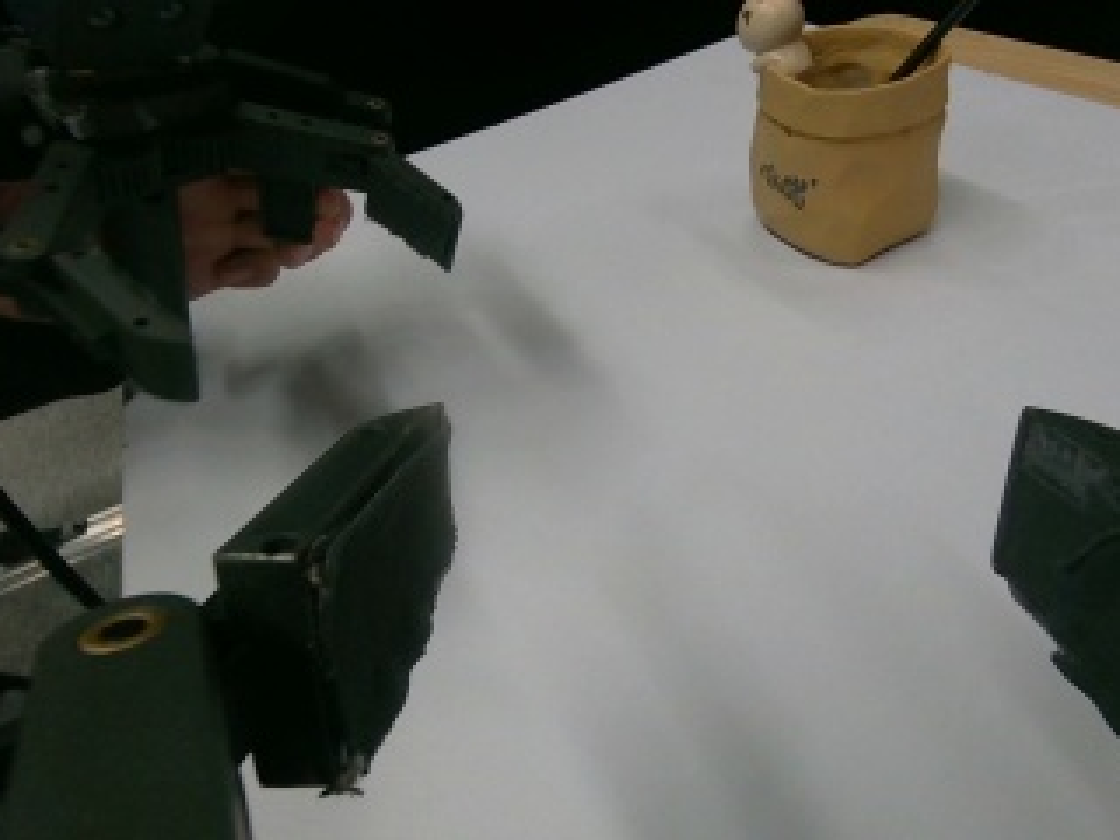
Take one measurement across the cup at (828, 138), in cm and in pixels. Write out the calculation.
Actual span ~ 7.4 cm
Endpoints: (755, 132), (940, 149)
Span in pixels = sqrt((940 - 755)**2 + (149 - 132)**2) = 186 px
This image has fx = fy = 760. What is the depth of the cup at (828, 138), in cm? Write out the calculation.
Depth = focal length * actual span / span in pixels = 760 * 7.4 / 186 = 30.2 cm
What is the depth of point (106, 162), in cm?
20.9
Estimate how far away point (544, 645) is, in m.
0.218
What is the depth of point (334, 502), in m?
0.071
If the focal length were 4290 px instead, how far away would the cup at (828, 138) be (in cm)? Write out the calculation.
Depth = focal length * actual span / span in pixels = 4290 * 7.4 / 186 = 170.7 cm
